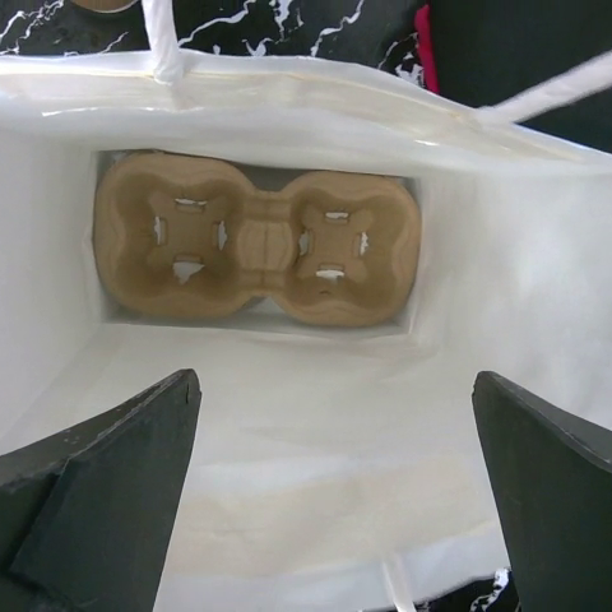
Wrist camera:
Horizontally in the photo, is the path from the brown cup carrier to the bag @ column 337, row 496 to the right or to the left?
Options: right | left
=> right
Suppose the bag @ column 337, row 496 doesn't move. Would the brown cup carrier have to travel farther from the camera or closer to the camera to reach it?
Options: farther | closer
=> closer
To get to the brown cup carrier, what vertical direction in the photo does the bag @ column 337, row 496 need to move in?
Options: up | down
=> up
